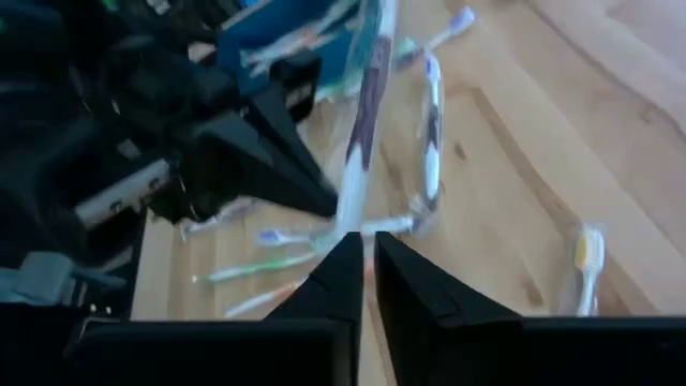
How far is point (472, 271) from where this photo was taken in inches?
11.02

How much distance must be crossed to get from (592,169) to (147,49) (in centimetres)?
32.5

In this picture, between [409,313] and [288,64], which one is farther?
[288,64]

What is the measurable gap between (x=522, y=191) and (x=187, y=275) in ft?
1.26

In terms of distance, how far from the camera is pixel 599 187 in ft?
0.87

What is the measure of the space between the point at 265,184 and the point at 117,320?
37.3 cm

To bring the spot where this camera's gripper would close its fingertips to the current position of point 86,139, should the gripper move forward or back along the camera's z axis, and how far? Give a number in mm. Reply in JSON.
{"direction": "forward", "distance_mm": 39}

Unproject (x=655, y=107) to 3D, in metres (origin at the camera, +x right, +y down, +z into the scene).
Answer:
(0.248, -0.065, 0.273)

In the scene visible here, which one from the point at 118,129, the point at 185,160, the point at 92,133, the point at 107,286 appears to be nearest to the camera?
the point at 92,133

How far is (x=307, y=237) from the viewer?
0.37 metres

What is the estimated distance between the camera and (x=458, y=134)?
1.135 ft

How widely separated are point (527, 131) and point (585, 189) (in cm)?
7.2

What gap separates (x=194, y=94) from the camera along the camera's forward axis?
0.605ft

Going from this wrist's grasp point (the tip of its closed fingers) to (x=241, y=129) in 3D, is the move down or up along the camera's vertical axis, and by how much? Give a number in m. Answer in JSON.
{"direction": "up", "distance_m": 0.049}

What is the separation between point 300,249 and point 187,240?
0.614 ft

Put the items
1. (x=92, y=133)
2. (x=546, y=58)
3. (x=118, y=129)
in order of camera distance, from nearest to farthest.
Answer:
(x=92, y=133)
(x=118, y=129)
(x=546, y=58)

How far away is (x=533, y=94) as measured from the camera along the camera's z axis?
1.078 ft

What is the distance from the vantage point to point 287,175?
0.18m

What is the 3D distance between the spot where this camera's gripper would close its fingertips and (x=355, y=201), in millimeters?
64

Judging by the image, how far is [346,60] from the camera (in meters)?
0.44

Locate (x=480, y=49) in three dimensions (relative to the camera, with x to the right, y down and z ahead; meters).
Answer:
(0.154, -0.155, 0.384)

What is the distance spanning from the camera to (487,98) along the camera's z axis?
0.35m

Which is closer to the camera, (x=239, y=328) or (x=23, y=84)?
(x=239, y=328)

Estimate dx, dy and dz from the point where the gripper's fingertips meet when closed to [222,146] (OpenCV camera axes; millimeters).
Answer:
(-69, -40, 64)

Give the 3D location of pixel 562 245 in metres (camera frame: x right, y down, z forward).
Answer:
(0.165, 0.041, 0.259)

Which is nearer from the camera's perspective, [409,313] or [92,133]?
[409,313]
